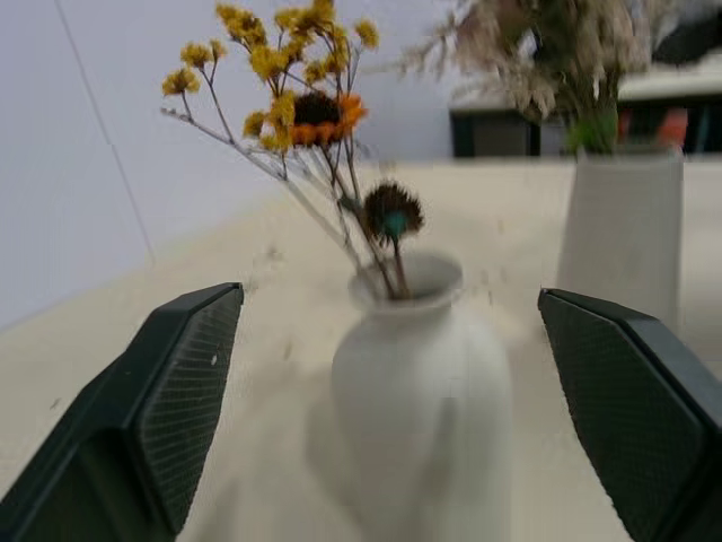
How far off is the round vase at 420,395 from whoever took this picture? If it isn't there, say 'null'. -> 6.6 inches
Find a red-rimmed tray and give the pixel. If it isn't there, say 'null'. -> null
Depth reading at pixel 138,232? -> 24.4 inches
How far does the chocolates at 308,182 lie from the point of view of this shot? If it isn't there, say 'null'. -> null
